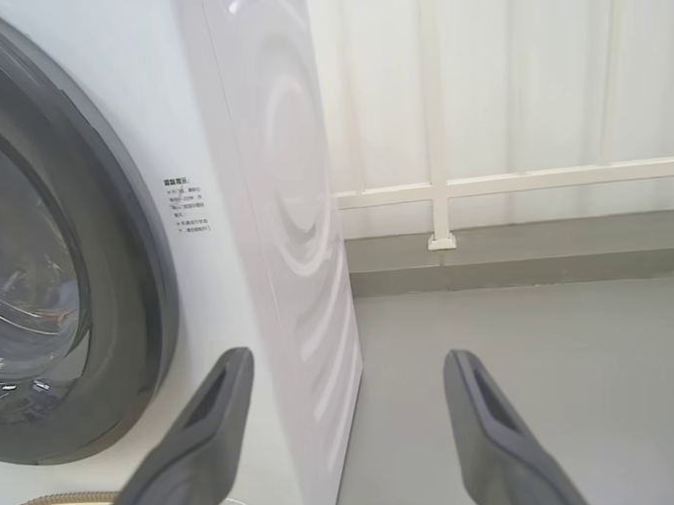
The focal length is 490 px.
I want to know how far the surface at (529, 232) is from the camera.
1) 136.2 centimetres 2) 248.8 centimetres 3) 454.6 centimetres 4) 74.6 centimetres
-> 1)
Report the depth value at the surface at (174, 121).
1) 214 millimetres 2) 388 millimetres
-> 2)
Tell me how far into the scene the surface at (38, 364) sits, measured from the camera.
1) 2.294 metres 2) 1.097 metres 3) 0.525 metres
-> 3)
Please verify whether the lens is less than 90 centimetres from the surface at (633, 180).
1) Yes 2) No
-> 2)
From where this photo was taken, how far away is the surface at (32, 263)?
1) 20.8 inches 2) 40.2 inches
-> 1)
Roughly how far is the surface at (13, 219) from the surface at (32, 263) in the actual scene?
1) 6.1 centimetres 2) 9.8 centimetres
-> 1)
